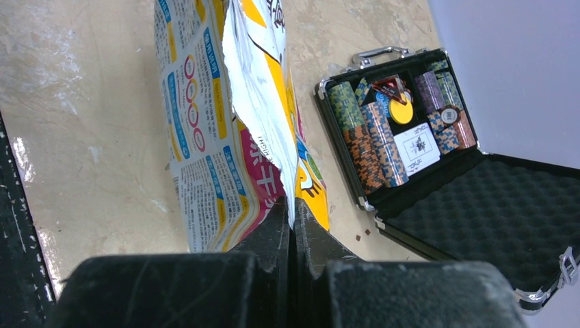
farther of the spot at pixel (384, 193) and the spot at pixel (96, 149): the spot at pixel (384, 193)
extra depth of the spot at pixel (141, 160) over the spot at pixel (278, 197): 20 centimeters
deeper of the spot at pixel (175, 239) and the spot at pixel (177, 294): the spot at pixel (175, 239)
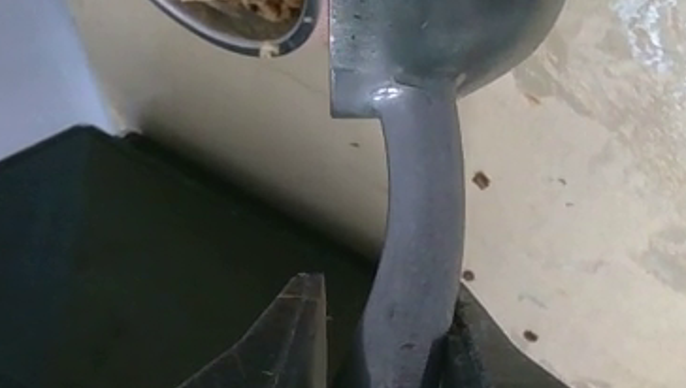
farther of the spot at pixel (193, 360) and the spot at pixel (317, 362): the spot at pixel (193, 360)
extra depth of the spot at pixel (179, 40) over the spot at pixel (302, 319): 39 centimeters
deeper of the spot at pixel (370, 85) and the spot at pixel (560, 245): the spot at pixel (560, 245)
